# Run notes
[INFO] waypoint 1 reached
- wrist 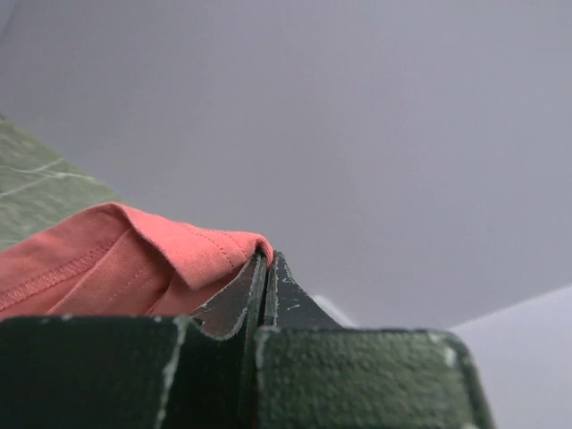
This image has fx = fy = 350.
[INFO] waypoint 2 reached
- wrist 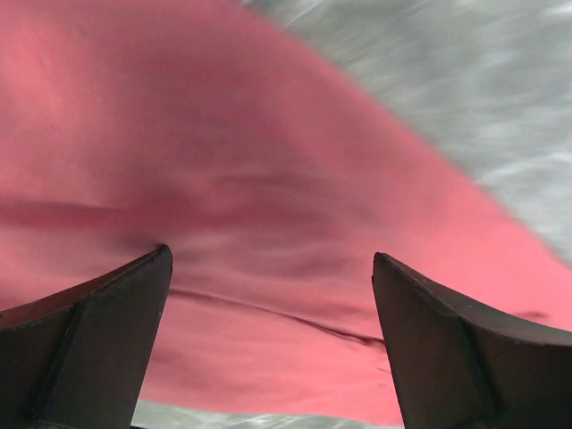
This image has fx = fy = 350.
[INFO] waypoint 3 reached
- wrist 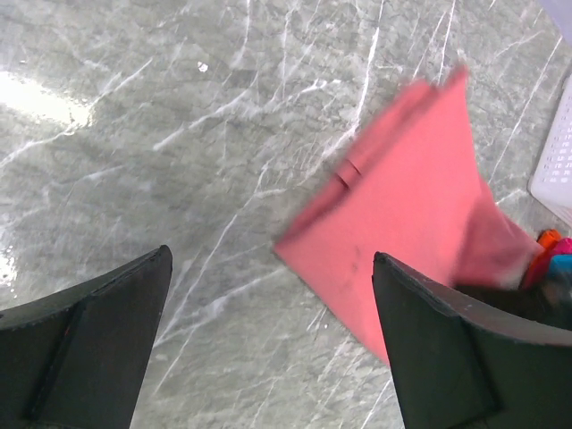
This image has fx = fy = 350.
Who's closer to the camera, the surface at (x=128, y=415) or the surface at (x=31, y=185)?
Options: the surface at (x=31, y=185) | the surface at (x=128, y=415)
the surface at (x=128, y=415)
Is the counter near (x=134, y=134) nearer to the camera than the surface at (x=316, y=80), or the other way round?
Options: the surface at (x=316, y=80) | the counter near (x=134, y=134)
the counter near (x=134, y=134)
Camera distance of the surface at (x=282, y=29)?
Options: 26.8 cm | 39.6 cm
26.8 cm
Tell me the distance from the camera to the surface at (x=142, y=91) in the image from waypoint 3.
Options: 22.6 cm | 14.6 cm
22.6 cm
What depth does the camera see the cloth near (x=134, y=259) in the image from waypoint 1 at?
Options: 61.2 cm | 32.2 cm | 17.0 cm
17.0 cm
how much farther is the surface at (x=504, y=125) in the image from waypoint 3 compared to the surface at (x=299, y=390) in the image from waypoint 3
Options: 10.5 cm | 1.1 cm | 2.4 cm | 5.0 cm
10.5 cm
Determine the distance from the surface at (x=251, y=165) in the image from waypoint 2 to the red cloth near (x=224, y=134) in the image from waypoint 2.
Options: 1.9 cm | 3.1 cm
1.9 cm
